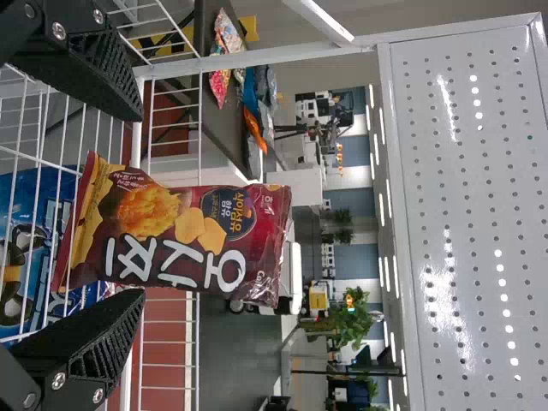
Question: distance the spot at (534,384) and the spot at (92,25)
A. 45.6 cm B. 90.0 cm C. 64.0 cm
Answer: A

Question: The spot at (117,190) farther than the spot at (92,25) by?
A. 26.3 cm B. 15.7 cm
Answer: A

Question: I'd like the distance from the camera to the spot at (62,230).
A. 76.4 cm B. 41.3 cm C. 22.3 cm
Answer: B

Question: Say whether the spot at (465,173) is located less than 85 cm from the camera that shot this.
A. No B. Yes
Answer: B

